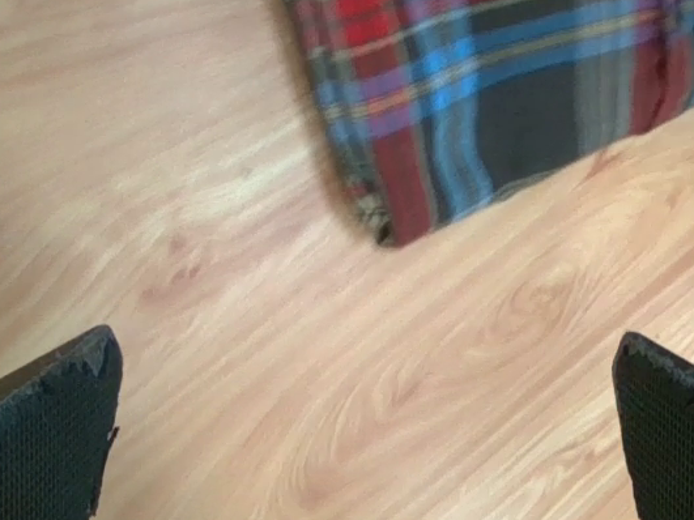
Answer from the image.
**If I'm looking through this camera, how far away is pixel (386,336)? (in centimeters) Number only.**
33.7

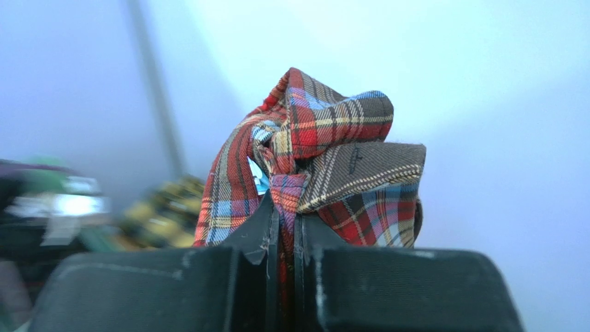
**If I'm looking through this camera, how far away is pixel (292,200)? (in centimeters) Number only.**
10.8

